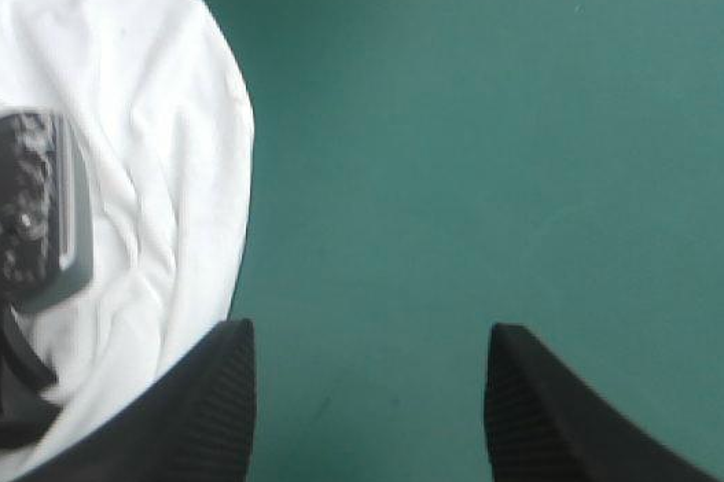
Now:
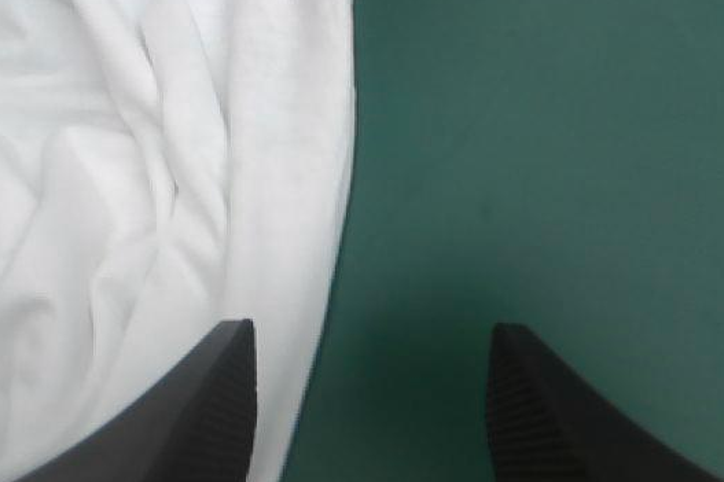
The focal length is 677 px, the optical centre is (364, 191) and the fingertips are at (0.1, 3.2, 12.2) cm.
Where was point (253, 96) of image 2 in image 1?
[193, 198]
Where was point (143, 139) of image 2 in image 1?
[123, 223]
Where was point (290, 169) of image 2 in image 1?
[213, 236]
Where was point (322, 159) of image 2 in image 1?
[231, 232]
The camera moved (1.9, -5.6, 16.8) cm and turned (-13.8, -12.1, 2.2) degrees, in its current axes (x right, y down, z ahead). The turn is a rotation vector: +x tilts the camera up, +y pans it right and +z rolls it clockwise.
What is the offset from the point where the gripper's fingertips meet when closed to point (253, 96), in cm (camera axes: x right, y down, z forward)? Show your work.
Match in image 1: (193, 198)
Lens distortion: small
Without the rotation = (193, 198) rotated by (13.8, 12.1, -2.2) degrees = (335, 38)
Shift in x = 335 - 253 = 82 px
Pixels from centre = 335 - 364 = -29 px
Depth = (focal length · move right - pixels from centre · move ahead) / shift = (677 · 1.9 - (-29) · 16.8) / 82 = (1286.3 - (-487.2)) / 82 = 1773.5 / 82 = 21.6 cm
Right of the camera = (x - centre x) · depth / focal length = (253 - 364) · 21.6 / 677 = -3.5 cm
Down from the camera = (y - centre y) · depth / focal length = (96 - 191) · 21.6 / 677 = -3.0 cm
Offset = (right, down, depth) - fingertips = (-3.5, -3.0, 21.6) - (0.1, 3.2, 12.2) = (-3.6, -6.2, 9.4) cm
Between the fingers? no
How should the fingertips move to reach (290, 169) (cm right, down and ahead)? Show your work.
Match in image 1: (213, 236)
Lens distortion: small
Without the rotation = (213, 236) rotated by (13.8, 12.1, -2.2) degrees = (357, 75)
Shift in y = 75 - 169 = -94 px
Pixels from centre = 75 - 191 = -116 px
Depth = (focal length · move down - pixels from centre · move ahead) / shift = (677 · (-5.6) - (-116) · 16.8) / (-94) = (-3791.2 - (-1948.8)) / (-94) = -1842.4 / (-94) = 19.6 cm
Right of the camera = (x - centre x) · depth / focal length = (290 - 364) · 19.6 / 677 = -2.1 cm
Down from the camera = (y - centre y) · depth / focal length = (169 - 191) · 19.6 / 677 = -0.6 cm
Offset = (right, down, depth) - fingertips = (-2.1, -0.6, 19.6) - (0.1, 3.2, 12.2) = (-2.2, -3.8, 7.4) cm
Between the fingers? no
